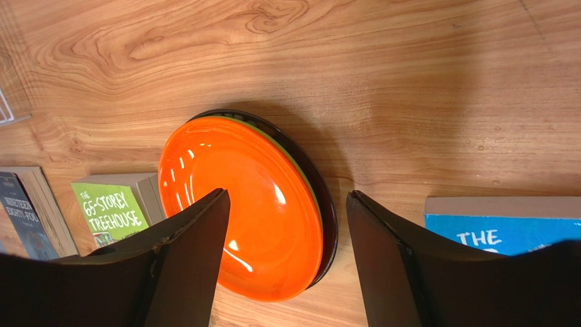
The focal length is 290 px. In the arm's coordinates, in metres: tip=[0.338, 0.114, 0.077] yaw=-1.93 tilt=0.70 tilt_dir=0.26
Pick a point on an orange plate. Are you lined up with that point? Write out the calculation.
Orange plate: at (219, 155)
Going straight down, the gripper lands at: (316, 169)
Error right in the picture ≈ -0.074 m
Error up in the picture ≈ 0.002 m
Picture right, in the arm's axes = (cos(yaw), sin(yaw)) = (cos(-1.93), sin(-1.93)) = (-0.352, -0.936)
Picture up, in the arm's axes = (-sin(yaw), cos(yaw)) = (0.936, -0.352)
Move = error right × picture right + error up × picture up = -0.074 × (-0.352, -0.936) + 0.002 × (0.936, -0.352) = (0.028, 0.069) m
Goal = tip + move = (0.338, 0.114) + (0.028, 0.069) = (0.366, 0.183) m
Distance to move = √(0.028² + 0.069²) = 0.074 m
Lined up (within 0.02 m)? 0.074 ≥ 0.02, so no
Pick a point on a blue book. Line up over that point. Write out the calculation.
Blue book: at (509, 226)
Going straight down, the gripper lands at: (316, 169)
Error right in the picture ≈ 0.104 m
Error up in the picture ≈ -0.012 m
Picture right, in the arm's axes = (cos(yaw), sin(yaw)) = (cos(-1.93), sin(-1.93)) = (-0.352, -0.936)
Picture up, in the arm's axes = (-sin(yaw), cos(yaw)) = (0.936, -0.352)
Move = error right × picture right + error up × picture up = 0.104 × (-0.352, -0.936) + (-0.012) × (0.936, -0.352) = (-0.048, -0.093) m
Goal = tip + move = (0.338, 0.114) + (-0.048, -0.093) = (0.290, 0.021) m
Distance to move = √((-0.048)² + (-0.093)²) = 0.105 m
Lined up to begin with (within 0.02 m)? 0.105 ≥ 0.02, so no
